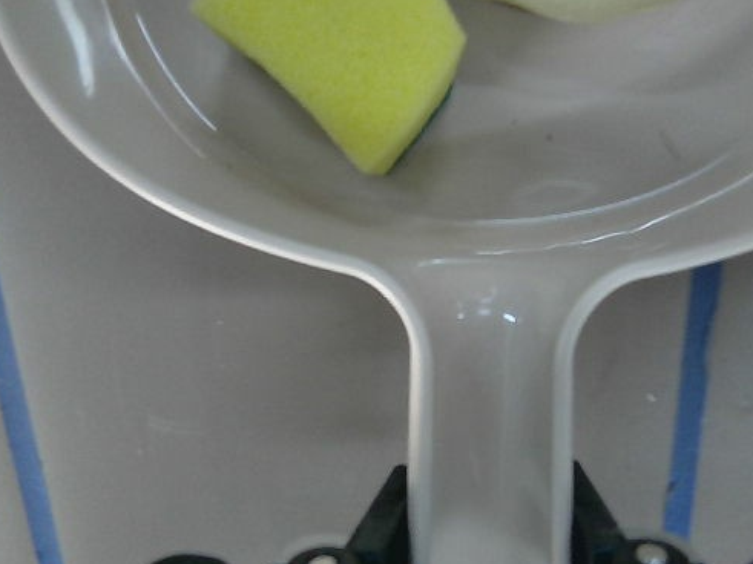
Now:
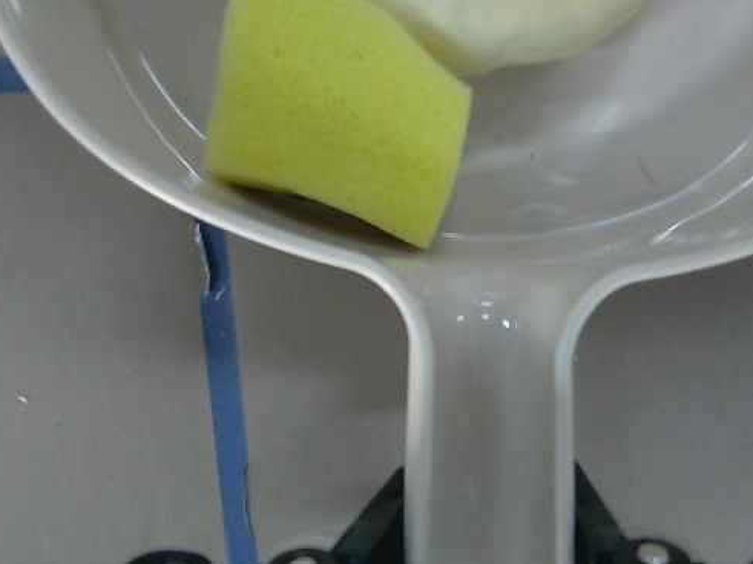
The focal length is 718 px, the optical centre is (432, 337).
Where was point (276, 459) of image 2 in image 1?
[747, 295]
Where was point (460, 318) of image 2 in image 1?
moved
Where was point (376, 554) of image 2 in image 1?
on the gripper
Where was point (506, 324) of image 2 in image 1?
moved
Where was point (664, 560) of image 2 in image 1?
on the gripper
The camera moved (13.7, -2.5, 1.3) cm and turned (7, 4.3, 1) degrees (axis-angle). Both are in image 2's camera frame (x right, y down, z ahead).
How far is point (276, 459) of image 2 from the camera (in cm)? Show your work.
Same point in image 1: (747, 295)
Lens distortion: small
With the camera's turn undone = (747, 295) rotated by (-7, -4.3, -1) degrees = (685, 378)
Shift in x = 685 − 276 = 409 px
Pixels from centre = 685 − 432 = 253 px
Depth = (focal length × move right − pixels from centre × move ahead) ÷ shift = (718 × 13.7 − 253 × 1.3) ÷ 409 = (9836.6 − 328.9) ÷ 409 = 9507.7 ÷ 409 = 23.2 cm
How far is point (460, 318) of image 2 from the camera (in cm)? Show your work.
Same point in image 1: it moved, so can't triangulate
Estimated depth ≈ 14.3 cm
